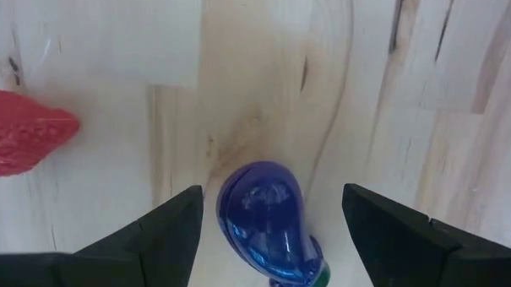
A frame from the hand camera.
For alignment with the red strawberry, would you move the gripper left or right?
left
